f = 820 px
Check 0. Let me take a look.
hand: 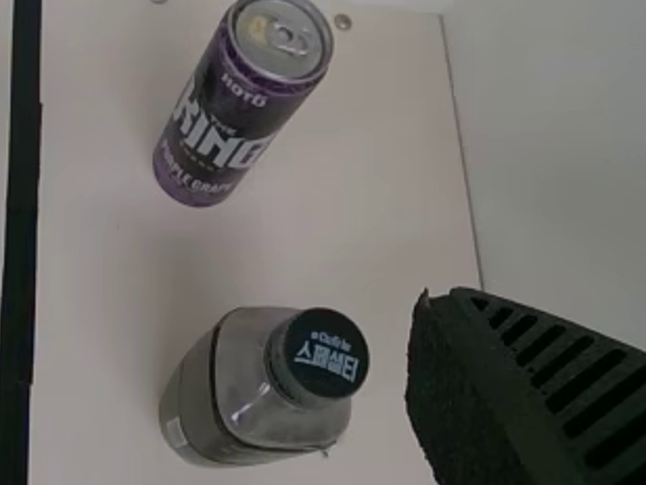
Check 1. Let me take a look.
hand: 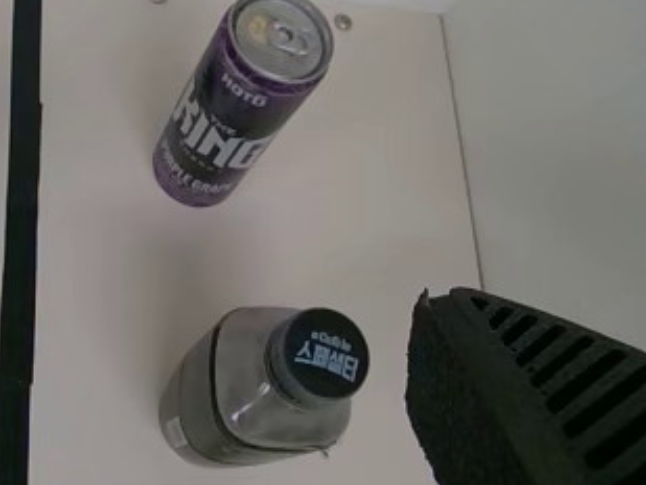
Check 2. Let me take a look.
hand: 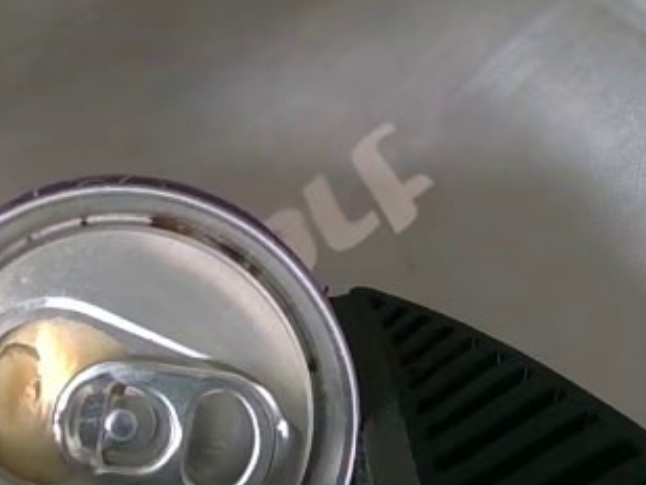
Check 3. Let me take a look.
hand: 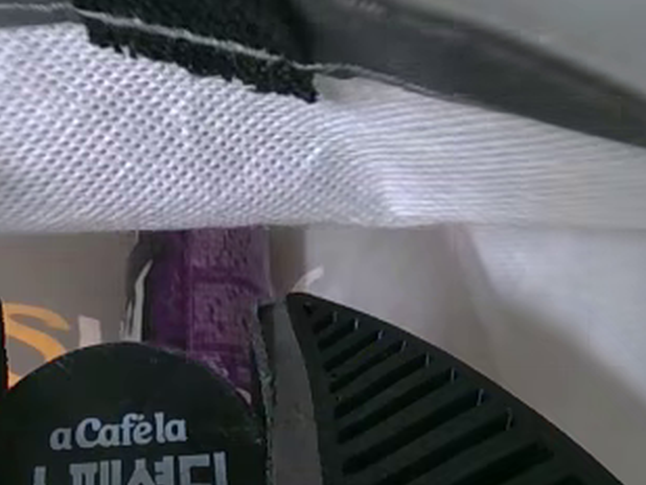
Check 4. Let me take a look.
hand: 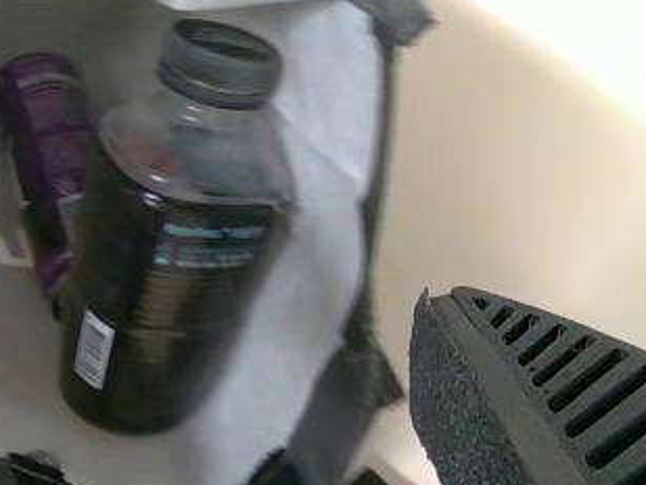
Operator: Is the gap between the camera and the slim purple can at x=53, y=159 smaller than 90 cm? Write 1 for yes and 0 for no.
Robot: 1
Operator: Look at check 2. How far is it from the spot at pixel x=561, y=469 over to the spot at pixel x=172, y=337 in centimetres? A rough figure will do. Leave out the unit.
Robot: 4
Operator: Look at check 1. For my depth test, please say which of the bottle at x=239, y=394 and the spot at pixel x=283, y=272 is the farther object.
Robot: spot at pixel x=283, y=272
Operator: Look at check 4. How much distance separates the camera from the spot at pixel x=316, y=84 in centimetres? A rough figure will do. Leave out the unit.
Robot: 27
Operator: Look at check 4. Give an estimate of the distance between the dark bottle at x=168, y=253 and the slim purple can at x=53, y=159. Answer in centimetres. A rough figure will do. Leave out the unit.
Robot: 14
